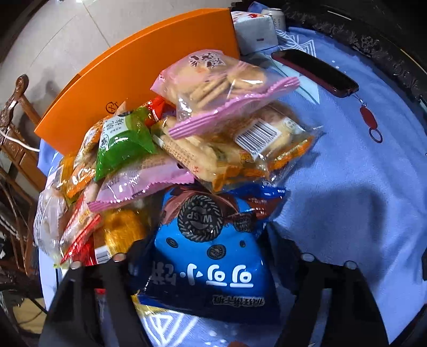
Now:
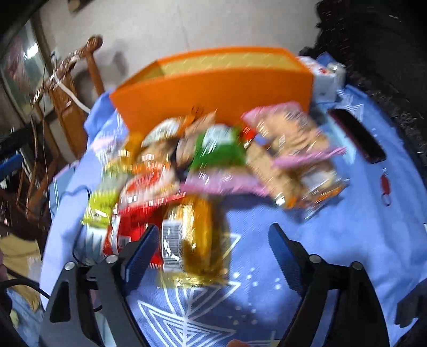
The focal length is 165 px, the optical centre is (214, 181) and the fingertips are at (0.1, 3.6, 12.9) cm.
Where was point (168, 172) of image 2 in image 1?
[89, 191]
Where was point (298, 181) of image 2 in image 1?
[235, 146]
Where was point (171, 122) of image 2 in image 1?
[91, 131]
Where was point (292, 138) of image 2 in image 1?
[201, 87]
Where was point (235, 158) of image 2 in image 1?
[141, 147]
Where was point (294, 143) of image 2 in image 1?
[204, 92]
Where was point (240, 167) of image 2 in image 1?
[153, 155]
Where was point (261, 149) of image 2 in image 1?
[172, 120]
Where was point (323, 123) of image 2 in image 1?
[268, 67]
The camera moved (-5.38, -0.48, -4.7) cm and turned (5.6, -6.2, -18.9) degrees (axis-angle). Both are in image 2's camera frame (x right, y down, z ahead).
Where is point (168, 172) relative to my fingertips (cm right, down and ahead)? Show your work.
Match in image 1: (89, 191)
Lens distortion: too large to triangulate
Depth ≈ 18.6 cm
Right of the camera = (x − centre x) × depth / focal length = (168 − 214) × 18.6 / 165 = -5.2 cm
Down from the camera = (y − centre y) × depth / focal length = (172 − 181) × 18.6 / 165 = -1.0 cm
From the fingertips = (right, down, depth) − fingertips = (-5.2, -1.0, 18.6) − (0.1, 3.6, 12.9) = (-5.3, -4.6, 5.7) cm
Between the fingers? no
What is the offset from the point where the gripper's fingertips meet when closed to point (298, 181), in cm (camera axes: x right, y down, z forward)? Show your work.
Match in image 1: (235, 146)
Lens distortion: too large to triangulate
Depth ≈ 15.0 cm
Right of the camera ≈ 8.4 cm
Down from the camera ≈ 0.0 cm
From the fingertips = (right, down, depth) − fingertips = (8.4, 0.0, 15.0) − (0.1, 3.6, 12.9) = (8.3, -3.6, 2.1) cm
Between the fingers? no
